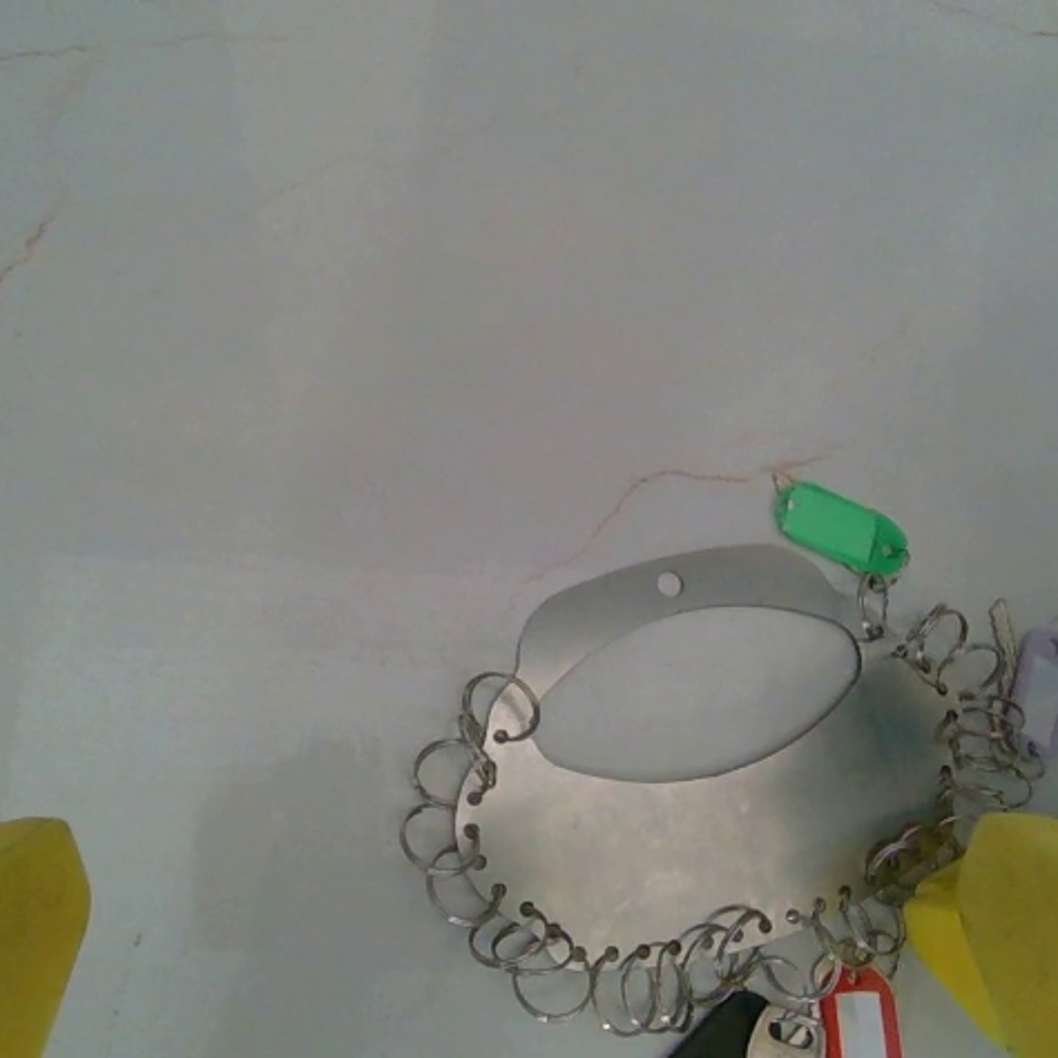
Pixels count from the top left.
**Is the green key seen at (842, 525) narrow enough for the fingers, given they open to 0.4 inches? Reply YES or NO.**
NO.

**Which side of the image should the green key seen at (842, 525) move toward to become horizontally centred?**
left

